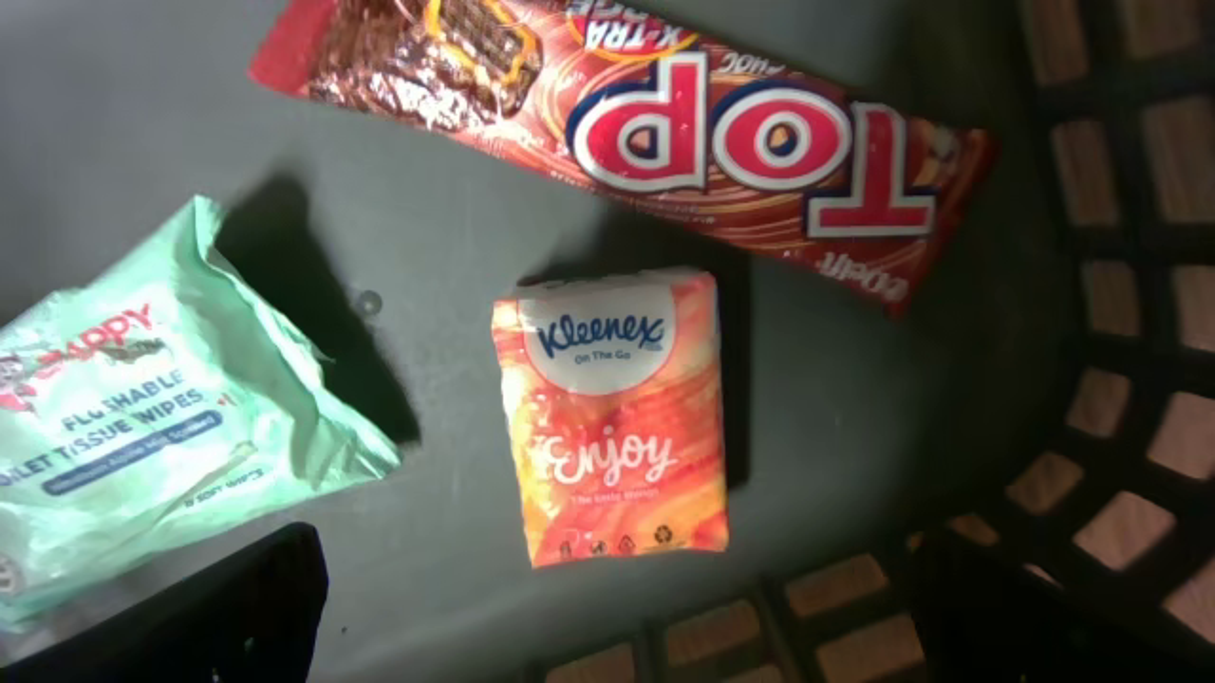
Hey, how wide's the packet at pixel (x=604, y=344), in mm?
52 mm

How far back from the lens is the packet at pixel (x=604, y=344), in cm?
14.4 cm

